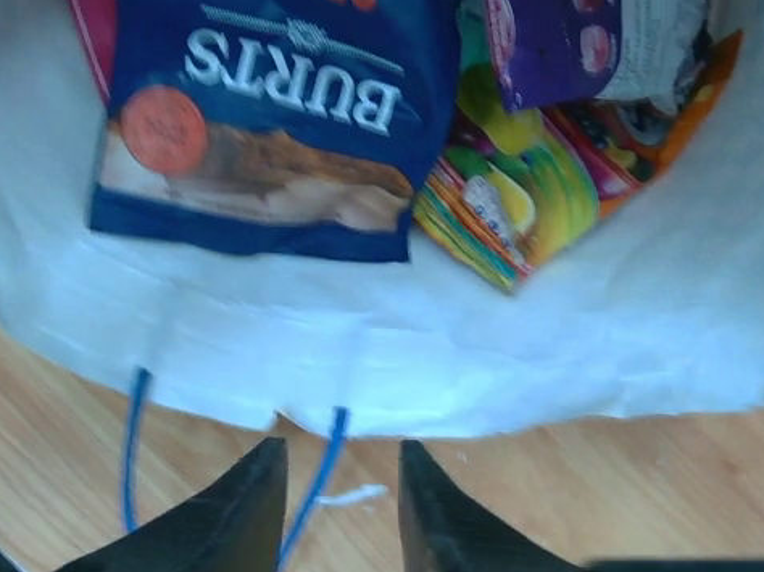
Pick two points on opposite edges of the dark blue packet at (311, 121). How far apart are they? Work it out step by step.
Physical span ≈ 12.9 cm
Edges: (108, 109), (448, 130)
Span in pixels = sqrt((448 - 108)^2 + (130 - 109)^2) = 341 px
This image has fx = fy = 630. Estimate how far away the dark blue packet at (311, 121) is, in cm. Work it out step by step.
Distance from the camera = focal length * physical span / span in pixels = 630 * 12.9 / 341 = 23.8 cm
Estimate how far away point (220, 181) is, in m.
0.242
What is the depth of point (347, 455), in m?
0.276
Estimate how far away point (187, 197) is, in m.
0.243
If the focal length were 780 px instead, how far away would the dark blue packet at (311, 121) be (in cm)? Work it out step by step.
Distance from the camera = focal length * physical span / span in pixels = 780 * 12.9 / 341 = 29.5 cm
